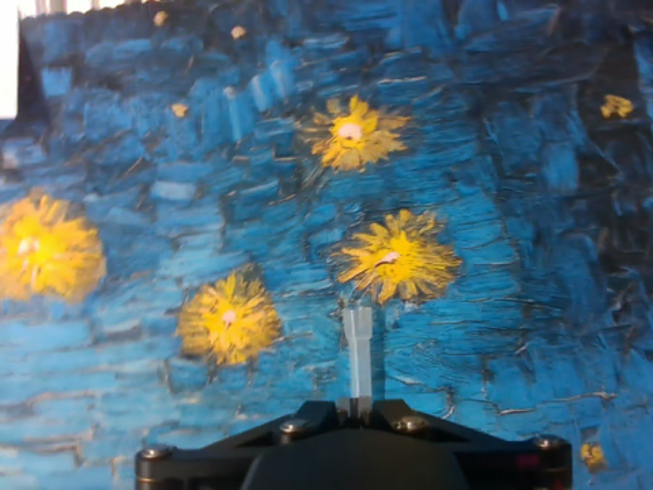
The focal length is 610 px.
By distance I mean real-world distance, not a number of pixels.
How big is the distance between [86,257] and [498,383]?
224mm

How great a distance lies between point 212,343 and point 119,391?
5.4 centimetres

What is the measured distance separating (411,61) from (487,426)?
195 mm

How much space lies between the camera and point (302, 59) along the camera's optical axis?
323 millimetres

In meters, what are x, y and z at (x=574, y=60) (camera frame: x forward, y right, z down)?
(0.315, 0.130, -0.097)

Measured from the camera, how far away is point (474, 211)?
318mm

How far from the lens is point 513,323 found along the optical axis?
0.32 m

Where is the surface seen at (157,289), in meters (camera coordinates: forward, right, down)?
(0.328, -0.088, 0.023)

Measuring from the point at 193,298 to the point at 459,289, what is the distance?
139 millimetres

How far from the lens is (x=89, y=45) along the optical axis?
329 millimetres

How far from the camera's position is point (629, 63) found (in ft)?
1.03

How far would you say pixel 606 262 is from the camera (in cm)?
31.5

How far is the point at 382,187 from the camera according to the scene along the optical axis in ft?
1.05

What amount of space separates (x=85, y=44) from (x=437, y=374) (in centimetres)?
25.2

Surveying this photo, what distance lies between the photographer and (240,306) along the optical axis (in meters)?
0.33

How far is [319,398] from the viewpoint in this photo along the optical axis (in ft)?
1.06

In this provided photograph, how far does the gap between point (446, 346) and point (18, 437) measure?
0.23 metres

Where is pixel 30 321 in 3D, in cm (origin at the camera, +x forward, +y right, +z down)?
(33.1, -15.3, 4.0)
